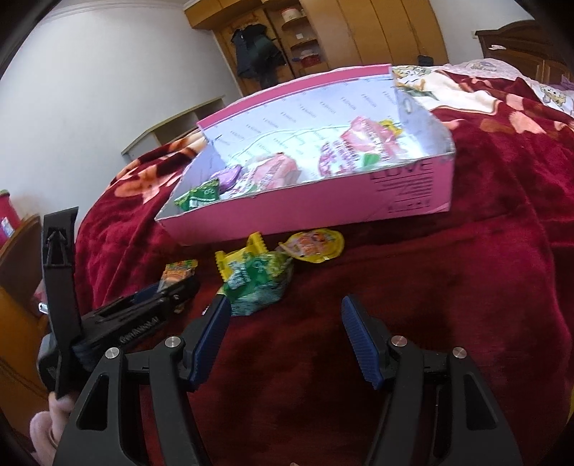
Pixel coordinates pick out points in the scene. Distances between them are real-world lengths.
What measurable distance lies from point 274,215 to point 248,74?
3498 millimetres

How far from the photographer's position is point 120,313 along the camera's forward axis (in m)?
0.126

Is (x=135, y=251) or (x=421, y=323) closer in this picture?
(x=421, y=323)

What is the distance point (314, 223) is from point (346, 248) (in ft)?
0.106

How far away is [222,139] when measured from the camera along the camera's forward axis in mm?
296

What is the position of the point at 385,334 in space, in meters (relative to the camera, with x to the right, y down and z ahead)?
(0.039, 0.038, 0.077)

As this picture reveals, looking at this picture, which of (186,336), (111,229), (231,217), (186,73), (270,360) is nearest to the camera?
(186,336)

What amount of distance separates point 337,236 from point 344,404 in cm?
11.9

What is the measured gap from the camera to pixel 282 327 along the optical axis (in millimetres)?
138

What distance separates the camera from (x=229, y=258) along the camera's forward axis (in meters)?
0.184

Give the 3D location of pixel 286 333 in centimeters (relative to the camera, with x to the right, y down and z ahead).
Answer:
(-0.1, 5.9, 13.3)

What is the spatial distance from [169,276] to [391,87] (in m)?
0.331

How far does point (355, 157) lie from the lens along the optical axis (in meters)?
0.146

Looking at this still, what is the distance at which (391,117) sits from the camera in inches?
9.01

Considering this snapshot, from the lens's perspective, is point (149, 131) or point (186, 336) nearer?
point (186, 336)

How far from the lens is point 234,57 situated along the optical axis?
98.35 inches

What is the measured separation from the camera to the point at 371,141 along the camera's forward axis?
0.143 meters
